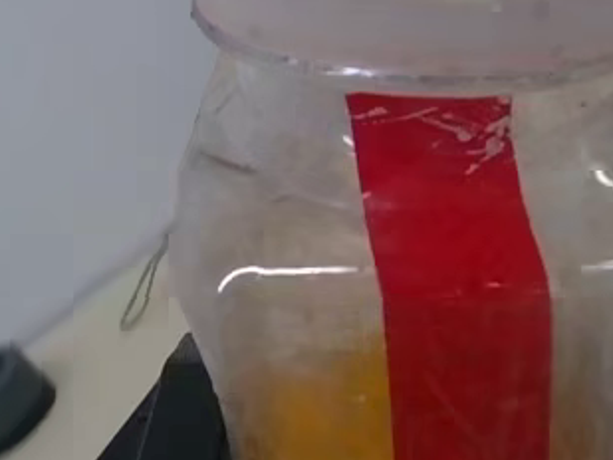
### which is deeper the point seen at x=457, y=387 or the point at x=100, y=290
The point at x=100, y=290

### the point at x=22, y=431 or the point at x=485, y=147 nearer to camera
The point at x=485, y=147

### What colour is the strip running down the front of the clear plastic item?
The strip is red.

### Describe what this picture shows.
A clear plastic container or package with a vertical red strip on it fills much of the view, with a pale surface, a thin loop of cord and some dark objects behind it.

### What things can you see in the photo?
A clear plastic container or package, a thin loop of cord, a dark object at the left edge and another dark shape at the bottom.

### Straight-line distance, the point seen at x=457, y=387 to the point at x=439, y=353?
Approximately 0.3cm

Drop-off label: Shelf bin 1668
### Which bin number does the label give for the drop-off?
Bin 1668

